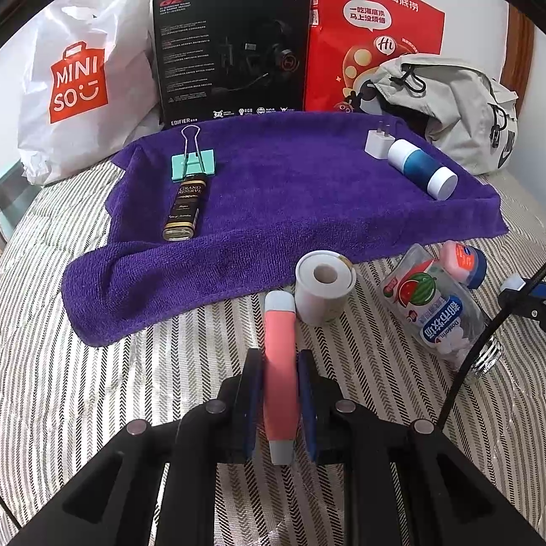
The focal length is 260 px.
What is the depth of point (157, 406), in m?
0.110
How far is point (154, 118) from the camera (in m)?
0.281
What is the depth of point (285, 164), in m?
0.232
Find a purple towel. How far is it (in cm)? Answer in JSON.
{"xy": [295, 186], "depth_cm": 20.8}
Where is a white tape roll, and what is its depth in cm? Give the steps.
Position in the image: (325, 275)
Edge pixels: (324, 322), (326, 250)
Apparent span = sqrt((326 - 324)^2 + (322 - 250)^2) = 72 px
True span ≈ 3.7 cm
Depth = focal length * true span / apparent span = 260 * 3.7 / 72 = 13.4 cm
